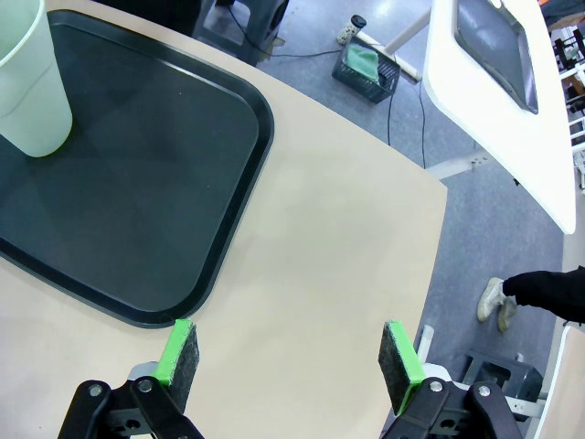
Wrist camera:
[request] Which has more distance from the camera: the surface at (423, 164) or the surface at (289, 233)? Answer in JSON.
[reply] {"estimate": "surface at (423, 164)"}
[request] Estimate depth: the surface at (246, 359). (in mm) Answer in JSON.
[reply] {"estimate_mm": 304}
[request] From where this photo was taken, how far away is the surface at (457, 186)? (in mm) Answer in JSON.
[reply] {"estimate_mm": 1675}
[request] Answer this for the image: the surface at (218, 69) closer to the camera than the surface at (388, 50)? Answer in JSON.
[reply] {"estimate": true}
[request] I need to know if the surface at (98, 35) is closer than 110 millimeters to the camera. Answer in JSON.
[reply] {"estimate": false}
